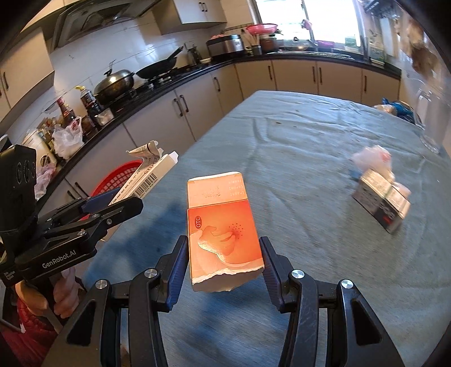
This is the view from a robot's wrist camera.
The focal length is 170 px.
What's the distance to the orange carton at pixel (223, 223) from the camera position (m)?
0.116

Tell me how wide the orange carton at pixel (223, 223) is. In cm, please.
4.5

